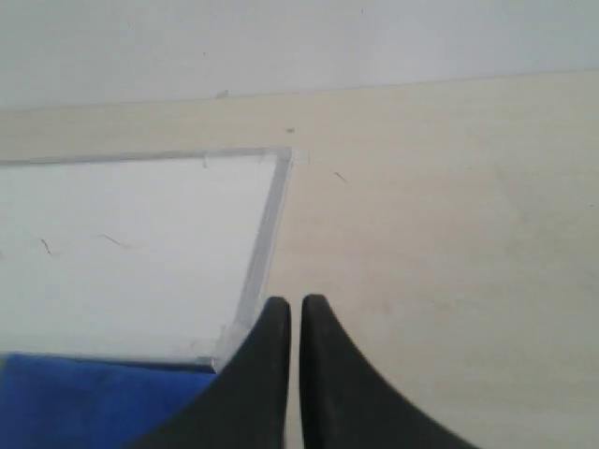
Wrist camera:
The side-to-side move that centers the gripper on the whiteboard at x=141, y=243 is 145 millimeters to the left.
In the pointing direction, the distance still to close between the jaws and the blue cloth at x=94, y=403 is 115 millimeters.
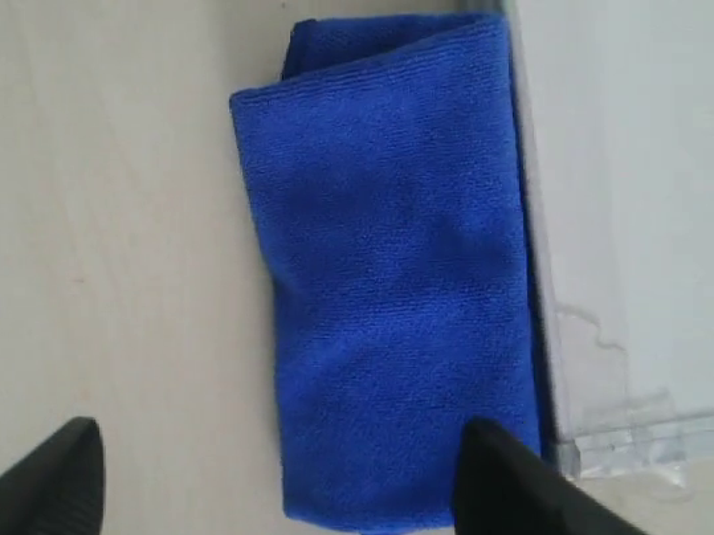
The side-to-side move that centers the gripper on the cloth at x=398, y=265 is 35 millimeters to the right.
In the pointing direction, the distance still to close between the jaws and the cloth is 87 millimeters.
